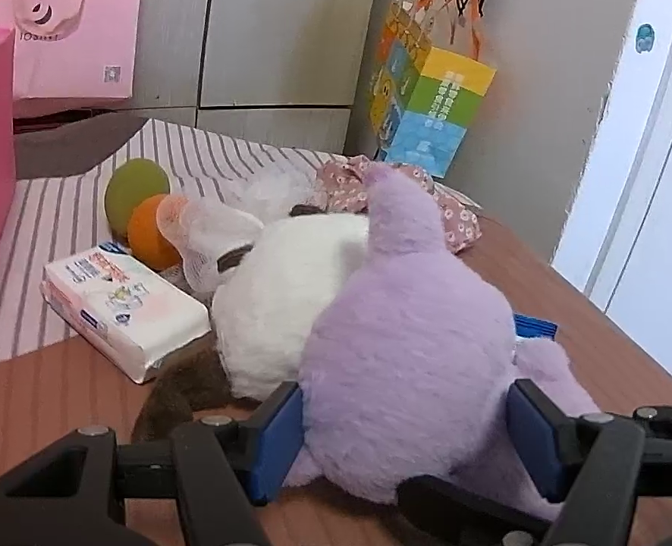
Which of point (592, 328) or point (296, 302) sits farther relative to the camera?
point (592, 328)

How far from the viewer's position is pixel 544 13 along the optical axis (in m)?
0.677

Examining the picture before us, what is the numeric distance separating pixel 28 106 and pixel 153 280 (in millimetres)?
689

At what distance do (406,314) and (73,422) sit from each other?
137 millimetres

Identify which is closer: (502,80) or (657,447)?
(657,447)

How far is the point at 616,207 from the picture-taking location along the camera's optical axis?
69.2 cm

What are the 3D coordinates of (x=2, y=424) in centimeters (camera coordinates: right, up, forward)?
(-13.0, -5.8, 18.6)

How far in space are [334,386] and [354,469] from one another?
0.025m

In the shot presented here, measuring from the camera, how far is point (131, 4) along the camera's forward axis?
77.6 cm

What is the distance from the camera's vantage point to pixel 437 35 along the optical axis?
781mm

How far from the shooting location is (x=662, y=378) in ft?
0.935

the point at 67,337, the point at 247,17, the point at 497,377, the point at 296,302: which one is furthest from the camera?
the point at 247,17

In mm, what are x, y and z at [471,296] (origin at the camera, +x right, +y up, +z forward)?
(37, -7, 153)

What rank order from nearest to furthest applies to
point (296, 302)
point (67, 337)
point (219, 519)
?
1. point (219, 519)
2. point (296, 302)
3. point (67, 337)

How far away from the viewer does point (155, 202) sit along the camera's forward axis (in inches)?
10.98

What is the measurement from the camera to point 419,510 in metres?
0.146

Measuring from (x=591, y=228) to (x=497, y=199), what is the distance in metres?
0.156

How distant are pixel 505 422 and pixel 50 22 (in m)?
0.871

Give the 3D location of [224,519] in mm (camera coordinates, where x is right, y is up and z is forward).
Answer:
(-16, -33, 70)

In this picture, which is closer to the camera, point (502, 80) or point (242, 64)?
point (502, 80)

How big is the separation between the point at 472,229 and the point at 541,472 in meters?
0.264

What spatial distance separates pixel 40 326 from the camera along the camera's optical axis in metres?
0.238

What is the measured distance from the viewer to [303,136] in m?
1.194
